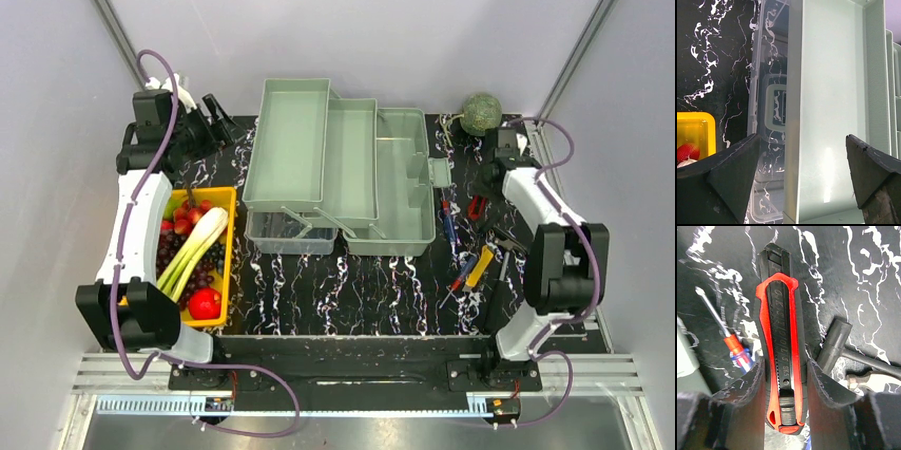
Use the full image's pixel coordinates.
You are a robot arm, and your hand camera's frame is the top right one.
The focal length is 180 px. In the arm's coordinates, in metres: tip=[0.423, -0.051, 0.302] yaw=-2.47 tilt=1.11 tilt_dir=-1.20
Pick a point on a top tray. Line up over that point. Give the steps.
Top tray: at (834, 93)
Going straight down, the gripper lands at: (735, 140)
Offset right in the picture ≈ 0.111 m
Offset up in the picture ≈ 0.074 m
Picture right, in the arm's axes = (cos(yaw), sin(yaw)) = (cos(-2.47), sin(-2.47)) = (-0.783, -0.622)
Picture up, in the arm's axes = (-sin(yaw), cos(yaw)) = (0.622, -0.783)
Move = offset right × picture right + offset up × picture up = 0.111 × (-0.783, -0.622) + 0.074 × (0.622, -0.783) = (-0.041, -0.127) m
New position = tip + move = (0.423, -0.051) + (-0.041, -0.127) = (0.382, -0.178) m
Distance to move = √((-0.041)² + (-0.127)²) = 0.133 m
Already lined up (within 0.02 m)? 0.133 ≥ 0.02, so no
